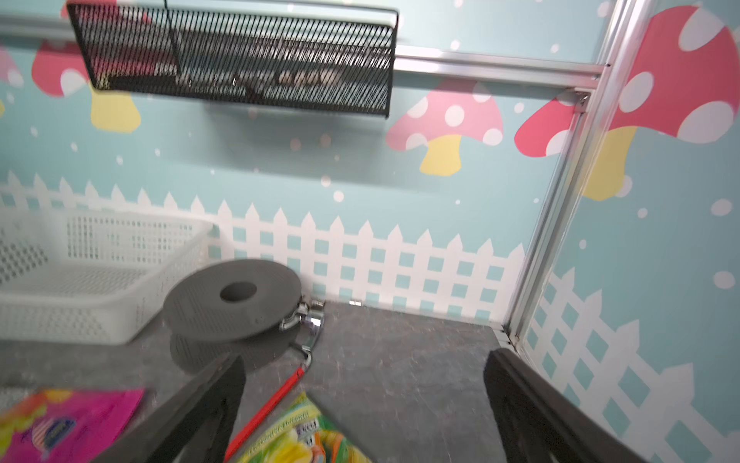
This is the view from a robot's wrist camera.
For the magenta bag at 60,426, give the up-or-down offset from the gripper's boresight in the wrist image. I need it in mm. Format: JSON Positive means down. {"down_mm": 212}
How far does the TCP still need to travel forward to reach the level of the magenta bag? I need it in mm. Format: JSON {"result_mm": 90}
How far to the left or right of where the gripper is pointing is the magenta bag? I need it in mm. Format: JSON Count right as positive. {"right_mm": -322}
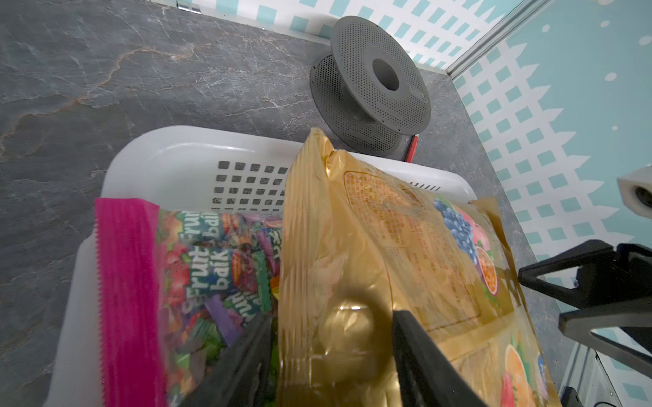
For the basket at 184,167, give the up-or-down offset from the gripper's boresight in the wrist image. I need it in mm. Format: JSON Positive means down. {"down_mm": -40}
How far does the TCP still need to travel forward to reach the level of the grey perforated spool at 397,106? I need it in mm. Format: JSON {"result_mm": 294}
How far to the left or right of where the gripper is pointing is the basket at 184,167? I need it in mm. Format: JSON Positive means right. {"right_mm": -91}
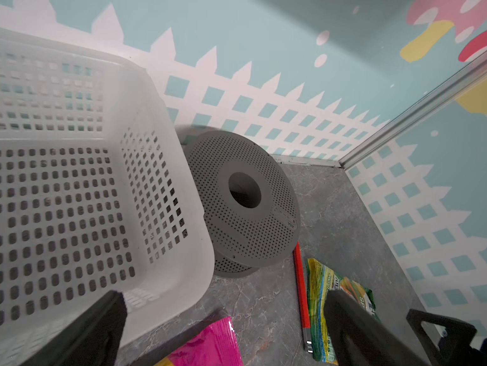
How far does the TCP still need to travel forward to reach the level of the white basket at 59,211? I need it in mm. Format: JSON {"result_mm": 139}
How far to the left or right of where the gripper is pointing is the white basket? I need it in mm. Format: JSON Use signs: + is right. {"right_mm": -184}
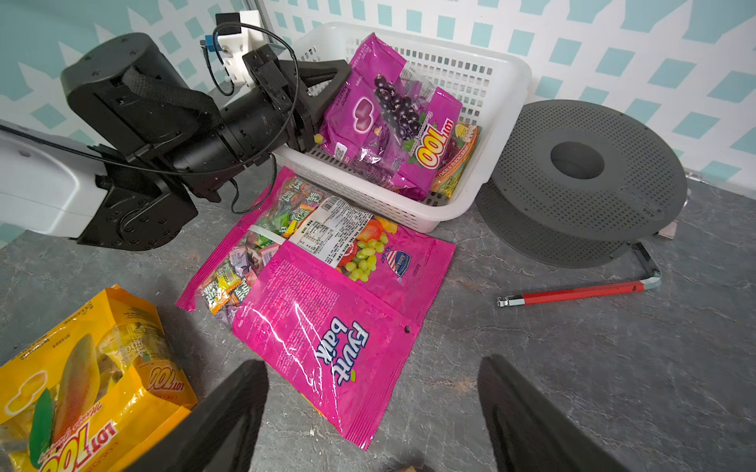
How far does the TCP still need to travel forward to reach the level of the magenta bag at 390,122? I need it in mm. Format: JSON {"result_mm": 273}
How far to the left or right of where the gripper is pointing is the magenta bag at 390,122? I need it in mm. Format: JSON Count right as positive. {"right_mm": 18}
